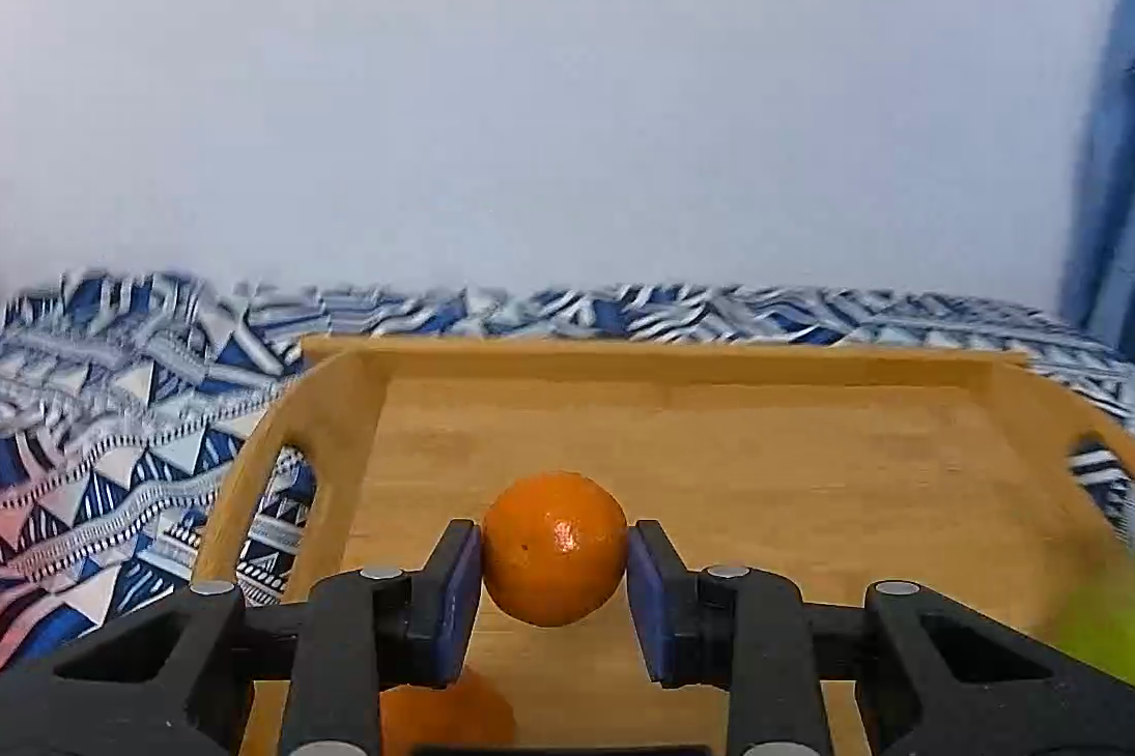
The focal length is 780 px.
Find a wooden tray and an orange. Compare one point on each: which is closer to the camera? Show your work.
Wooden tray: pixel (835, 471), depth ≈ 30.6 cm
Orange: pixel (554, 536), depth ≈ 14.9 cm
Compare the depths: 14.9 < 30.6
Closer to the camera: orange
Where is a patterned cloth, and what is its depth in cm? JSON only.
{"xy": [105, 401], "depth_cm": 34.0}
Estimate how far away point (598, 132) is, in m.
0.491
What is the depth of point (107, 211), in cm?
46.7
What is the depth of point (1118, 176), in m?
0.519
